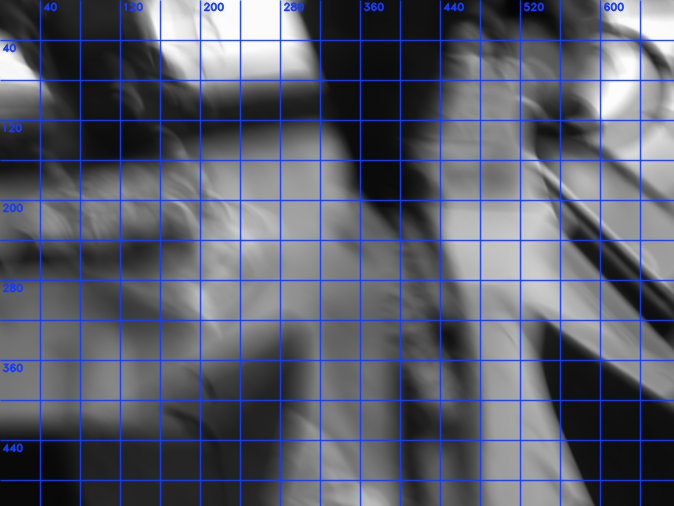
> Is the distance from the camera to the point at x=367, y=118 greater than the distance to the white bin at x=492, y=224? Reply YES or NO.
NO
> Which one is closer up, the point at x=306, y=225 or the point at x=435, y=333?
The point at x=435, y=333 is nearer the lens.
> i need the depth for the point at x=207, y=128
That's 494 mm.
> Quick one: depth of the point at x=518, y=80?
I'd estimate 373 mm.
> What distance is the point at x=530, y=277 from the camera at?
About 359 mm from the camera.
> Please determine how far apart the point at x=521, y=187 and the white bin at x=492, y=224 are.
116 mm
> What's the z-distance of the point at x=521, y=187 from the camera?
Depth: 387 mm.
